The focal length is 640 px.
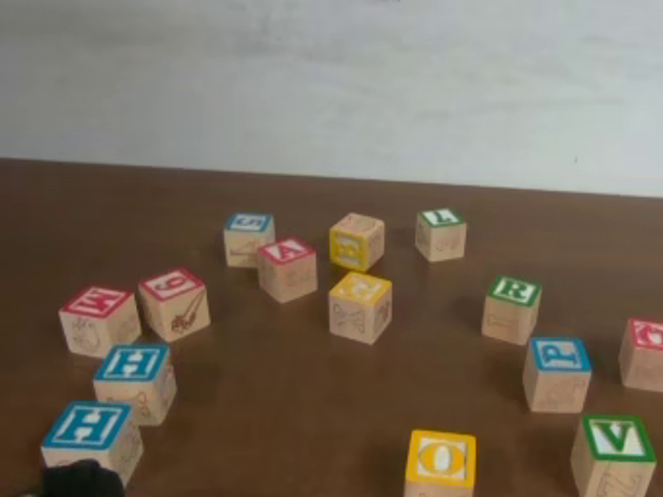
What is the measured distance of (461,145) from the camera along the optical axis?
0.600 metres

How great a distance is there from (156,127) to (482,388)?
16.63 inches

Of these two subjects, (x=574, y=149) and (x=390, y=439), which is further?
(x=574, y=149)

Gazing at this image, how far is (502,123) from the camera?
0.585 metres

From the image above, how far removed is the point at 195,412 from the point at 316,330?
0.314 ft

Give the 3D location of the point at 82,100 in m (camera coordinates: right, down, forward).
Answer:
(-0.228, -0.138, 0.639)

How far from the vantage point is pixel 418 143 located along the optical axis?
0.606 metres

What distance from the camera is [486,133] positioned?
0.591m

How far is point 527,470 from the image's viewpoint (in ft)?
1.016

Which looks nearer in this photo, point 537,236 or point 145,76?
point 537,236

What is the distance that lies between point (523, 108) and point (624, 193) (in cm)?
13.9

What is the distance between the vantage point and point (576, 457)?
30.1 cm

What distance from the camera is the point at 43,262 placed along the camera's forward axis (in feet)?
1.655

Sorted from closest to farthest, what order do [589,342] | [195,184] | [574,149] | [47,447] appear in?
[47,447] < [589,342] < [574,149] < [195,184]

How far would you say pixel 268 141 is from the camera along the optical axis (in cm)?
62.9

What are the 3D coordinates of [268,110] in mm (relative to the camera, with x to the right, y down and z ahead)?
(-56, -129, 613)

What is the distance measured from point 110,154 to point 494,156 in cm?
37.5

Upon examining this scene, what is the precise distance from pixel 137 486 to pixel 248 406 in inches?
2.72

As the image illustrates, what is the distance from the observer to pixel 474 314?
1.411 ft

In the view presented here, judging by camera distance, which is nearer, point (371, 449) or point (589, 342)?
point (371, 449)

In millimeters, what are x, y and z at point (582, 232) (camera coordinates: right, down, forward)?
(221, -14, 533)

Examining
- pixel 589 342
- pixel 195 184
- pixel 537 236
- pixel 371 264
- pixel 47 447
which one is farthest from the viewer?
pixel 195 184

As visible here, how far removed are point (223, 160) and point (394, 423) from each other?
379 mm
